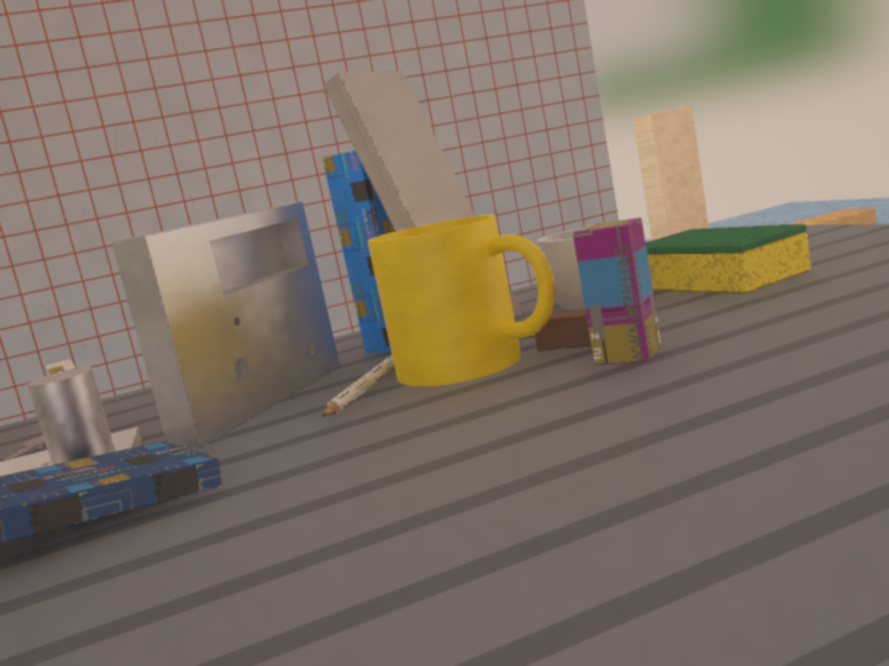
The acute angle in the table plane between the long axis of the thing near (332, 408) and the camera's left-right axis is 72°.
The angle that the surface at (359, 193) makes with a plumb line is 1°.
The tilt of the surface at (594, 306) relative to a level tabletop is 90°.
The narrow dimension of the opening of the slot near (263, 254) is 0.034 m.
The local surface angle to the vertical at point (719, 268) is 0°.
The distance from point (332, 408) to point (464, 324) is 0.092 m.
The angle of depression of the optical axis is 11°.
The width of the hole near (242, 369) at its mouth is 0.014 m.
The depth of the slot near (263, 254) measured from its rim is 0.018 m.
